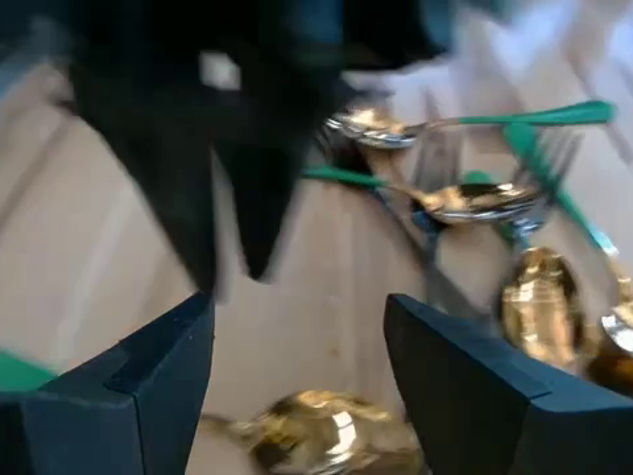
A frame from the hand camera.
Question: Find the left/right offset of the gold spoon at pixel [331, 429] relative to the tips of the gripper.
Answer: Close to 0.6 inches right.

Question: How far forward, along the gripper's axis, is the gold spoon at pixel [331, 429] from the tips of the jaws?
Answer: I'd say 0.9 inches.

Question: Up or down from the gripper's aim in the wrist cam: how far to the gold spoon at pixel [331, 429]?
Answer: I'd say 2.3 inches down.

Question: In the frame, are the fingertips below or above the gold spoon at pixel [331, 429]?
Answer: The fingertips appear above the gold spoon at pixel [331, 429] in the frame.

